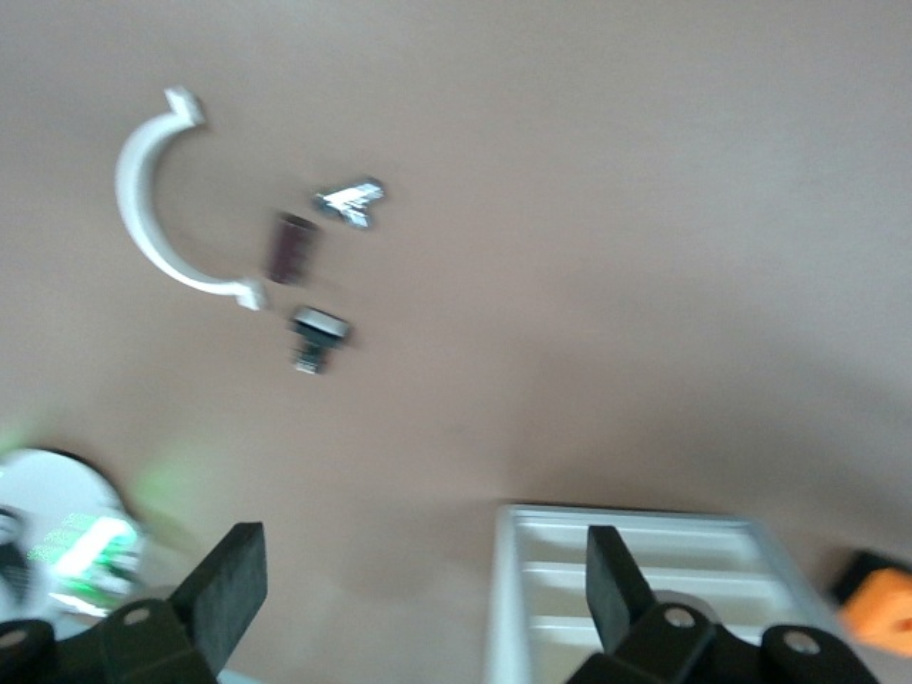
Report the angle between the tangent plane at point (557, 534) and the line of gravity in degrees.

75

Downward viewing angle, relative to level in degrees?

68

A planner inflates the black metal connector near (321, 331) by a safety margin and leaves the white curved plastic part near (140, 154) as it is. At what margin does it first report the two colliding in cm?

3.0

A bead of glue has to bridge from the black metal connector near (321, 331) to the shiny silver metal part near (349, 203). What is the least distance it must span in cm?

9.4

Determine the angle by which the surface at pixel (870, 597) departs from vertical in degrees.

4

